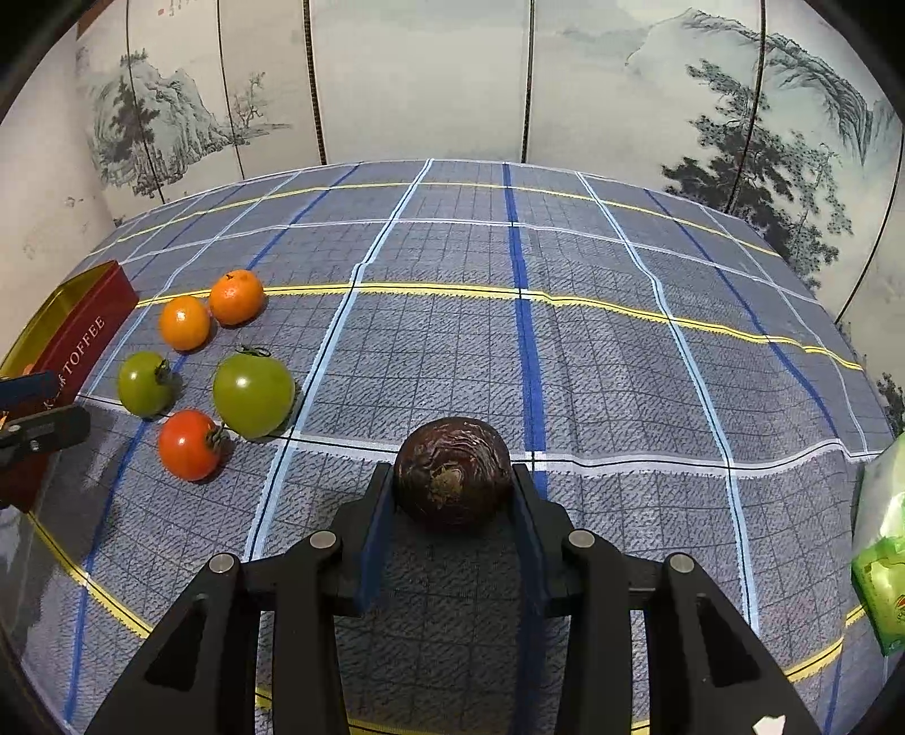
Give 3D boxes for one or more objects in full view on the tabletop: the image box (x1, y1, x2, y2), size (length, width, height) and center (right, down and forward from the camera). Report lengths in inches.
red tomato: [158, 409, 223, 481], [1.1, 1.0, 1.0], [-4.4, 1.4, 4.6] in
green tomato: [213, 347, 295, 439], [1.2, 1.2, 1.3], [-3.2, 0.6, 5.1] in

